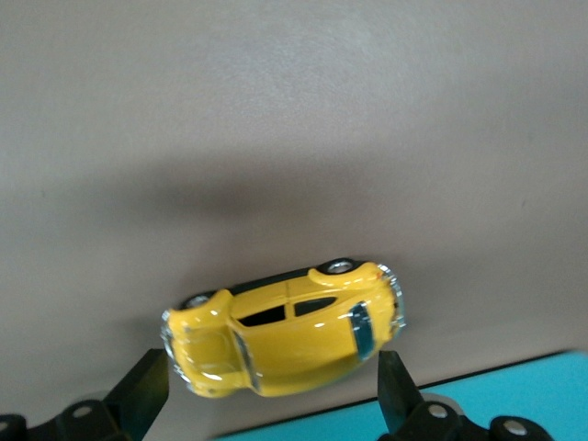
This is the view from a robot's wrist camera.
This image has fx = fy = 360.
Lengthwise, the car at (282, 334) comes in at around 11 cm.
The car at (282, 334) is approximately 5 cm in width.
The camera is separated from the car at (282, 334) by 14 cm.
